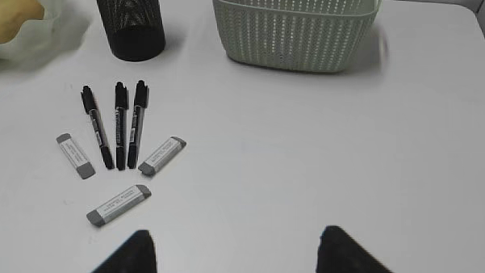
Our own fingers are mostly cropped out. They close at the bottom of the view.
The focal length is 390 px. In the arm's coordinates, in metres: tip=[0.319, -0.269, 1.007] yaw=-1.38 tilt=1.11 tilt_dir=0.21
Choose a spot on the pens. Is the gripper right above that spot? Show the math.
Pens: at (120, 124)
Where the gripper would land: below the picture
Offset right in the picture ≈ -0.136 m
Offset up in the picture ≈ 0.272 m
Picture right, in the arm's axes = (cos(yaw), sin(yaw)) = (cos(-1.38), sin(-1.38)) = (0.190, -0.982)
Picture up, in the arm's axes = (-sin(yaw), cos(yaw)) = (0.982, 0.190)
Move = offset right × picture right + offset up × picture up = -0.136 × (0.190, -0.982) + 0.272 × (0.982, 0.190) = (0.241, 0.185) m
Target = tip + move = (0.319, -0.269) + (0.241, 0.185) = (0.560, -0.084) m
Length of the move = √(0.241² + 0.185²) = 0.304 m
Lined up (within 0.02 m)? 0.304 ≥ 0.02, so no
